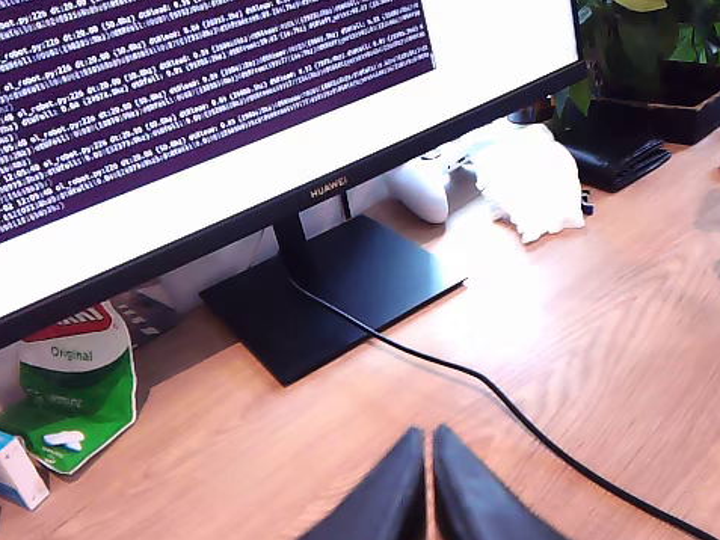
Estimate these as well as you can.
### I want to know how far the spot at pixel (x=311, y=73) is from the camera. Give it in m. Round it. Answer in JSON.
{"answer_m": 0.50}

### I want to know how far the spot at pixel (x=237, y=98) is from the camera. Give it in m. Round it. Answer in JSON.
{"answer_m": 0.48}

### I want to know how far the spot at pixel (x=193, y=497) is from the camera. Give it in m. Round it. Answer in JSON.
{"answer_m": 0.44}

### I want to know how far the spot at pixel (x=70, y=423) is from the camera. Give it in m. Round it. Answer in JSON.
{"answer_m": 0.52}

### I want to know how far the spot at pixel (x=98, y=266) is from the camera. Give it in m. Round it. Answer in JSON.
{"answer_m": 0.46}

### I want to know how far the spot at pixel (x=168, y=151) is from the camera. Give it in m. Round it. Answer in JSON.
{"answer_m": 0.46}

